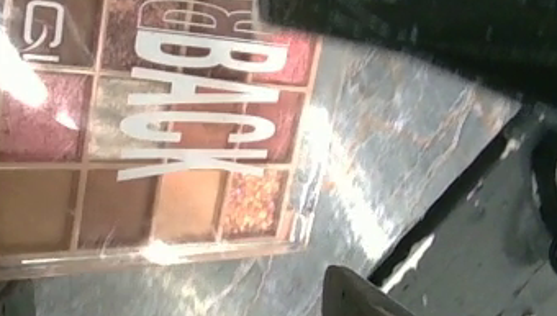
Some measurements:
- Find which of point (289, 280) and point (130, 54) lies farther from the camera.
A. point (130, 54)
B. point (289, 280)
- B
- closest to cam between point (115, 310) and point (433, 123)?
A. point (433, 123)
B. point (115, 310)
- B
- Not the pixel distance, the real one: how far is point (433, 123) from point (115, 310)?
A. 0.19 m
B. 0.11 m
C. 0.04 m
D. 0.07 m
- B
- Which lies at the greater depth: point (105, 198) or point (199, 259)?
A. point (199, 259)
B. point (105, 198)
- A
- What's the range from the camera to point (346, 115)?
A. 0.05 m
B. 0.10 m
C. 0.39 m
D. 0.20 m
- D
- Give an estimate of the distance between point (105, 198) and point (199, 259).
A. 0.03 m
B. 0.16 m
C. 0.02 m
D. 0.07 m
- A
